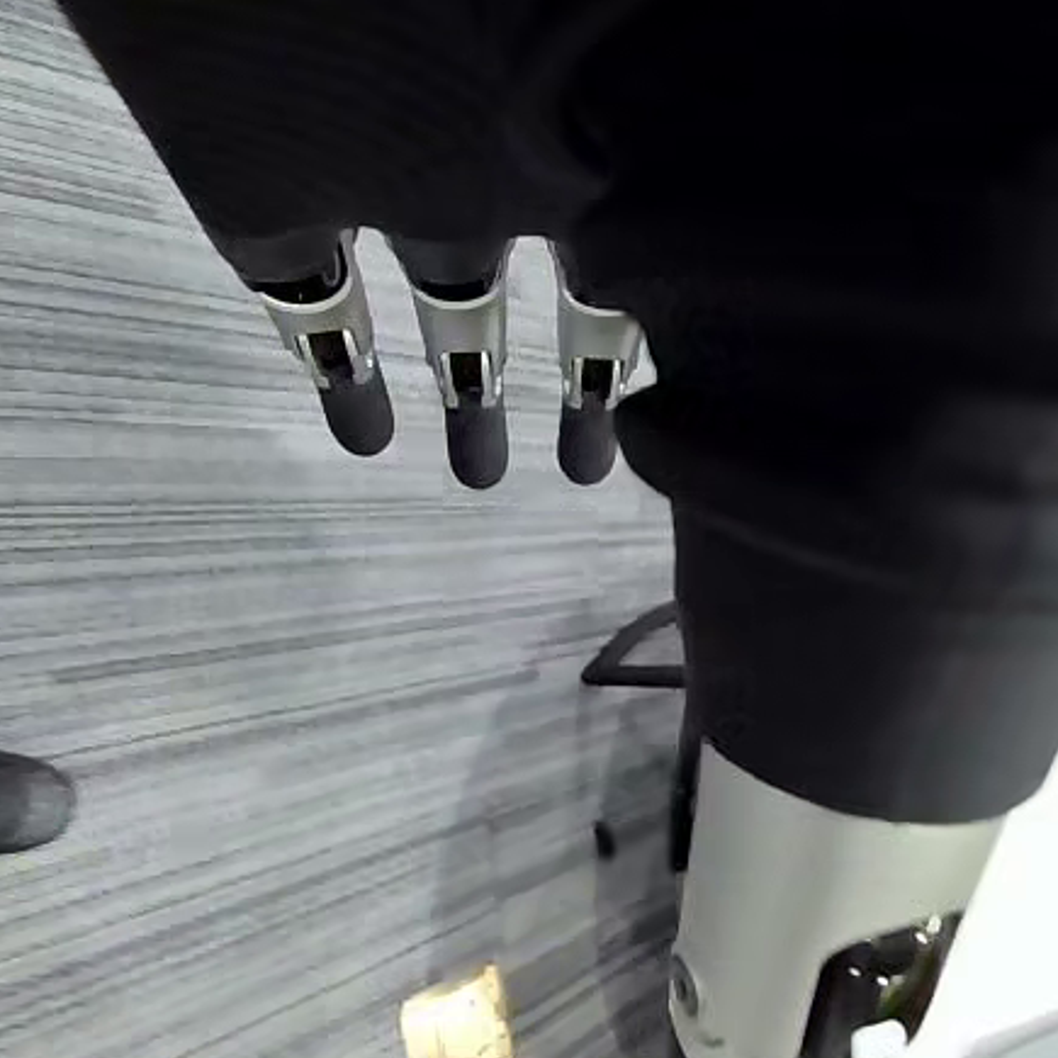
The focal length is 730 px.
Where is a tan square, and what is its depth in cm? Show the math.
Location: (456, 1037)
Edges: (403, 1046), (512, 1028)
Apparent size = sqrt((512 - 403)**2 + (1046 - 1028)**2) = 110 px
Real size ~ 11.3 cm
Depth = focal length * real size / apparent size = 730 * 11.3 / 110 = 75.0 cm
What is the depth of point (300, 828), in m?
0.62
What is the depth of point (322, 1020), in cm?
62.2
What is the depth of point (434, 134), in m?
0.06
